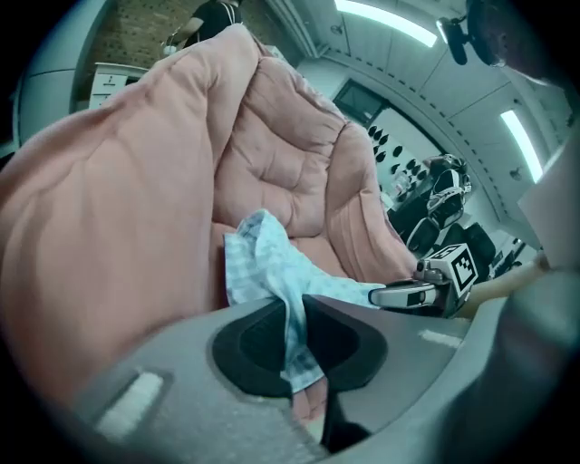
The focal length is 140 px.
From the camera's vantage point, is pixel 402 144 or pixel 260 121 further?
pixel 402 144

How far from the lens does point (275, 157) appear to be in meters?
0.352

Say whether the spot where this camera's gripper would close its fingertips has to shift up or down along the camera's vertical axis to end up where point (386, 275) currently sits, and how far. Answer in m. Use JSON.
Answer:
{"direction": "down", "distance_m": 0.075}

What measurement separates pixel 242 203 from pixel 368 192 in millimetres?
391

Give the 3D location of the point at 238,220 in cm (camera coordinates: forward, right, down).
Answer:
(29.4, -12.1, -1.1)

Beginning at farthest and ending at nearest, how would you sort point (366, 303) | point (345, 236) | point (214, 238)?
point (345, 236), point (214, 238), point (366, 303)

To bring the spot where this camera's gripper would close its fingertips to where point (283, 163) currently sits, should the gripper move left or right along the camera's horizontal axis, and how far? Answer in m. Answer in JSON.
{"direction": "left", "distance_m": 0.035}

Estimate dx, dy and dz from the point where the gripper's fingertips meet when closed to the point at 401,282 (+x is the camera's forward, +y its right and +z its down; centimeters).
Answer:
(8.7, 19.0, 5.0)

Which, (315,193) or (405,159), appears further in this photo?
(405,159)

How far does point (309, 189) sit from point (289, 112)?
23.7 cm

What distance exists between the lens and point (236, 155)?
27.2cm

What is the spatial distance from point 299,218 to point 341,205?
0.158 m

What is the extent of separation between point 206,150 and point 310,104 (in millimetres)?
362

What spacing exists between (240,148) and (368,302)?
393mm

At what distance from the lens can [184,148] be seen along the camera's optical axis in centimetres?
10.1

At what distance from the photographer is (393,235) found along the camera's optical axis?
356mm

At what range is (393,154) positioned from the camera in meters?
2.218

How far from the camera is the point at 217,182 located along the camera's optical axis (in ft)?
0.823

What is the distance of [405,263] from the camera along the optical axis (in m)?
0.286

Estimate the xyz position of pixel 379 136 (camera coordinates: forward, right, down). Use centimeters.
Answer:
(221.6, 177.5, -182.8)

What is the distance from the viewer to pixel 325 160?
1.487 feet

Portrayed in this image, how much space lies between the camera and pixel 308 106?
32.9cm

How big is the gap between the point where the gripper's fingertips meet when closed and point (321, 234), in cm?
35.5

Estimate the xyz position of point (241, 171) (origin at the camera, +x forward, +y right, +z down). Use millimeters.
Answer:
(288, -116, -123)

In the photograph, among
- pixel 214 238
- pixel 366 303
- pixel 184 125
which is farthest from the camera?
pixel 214 238

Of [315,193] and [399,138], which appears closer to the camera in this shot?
[315,193]

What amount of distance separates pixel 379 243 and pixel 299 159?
0.339 m
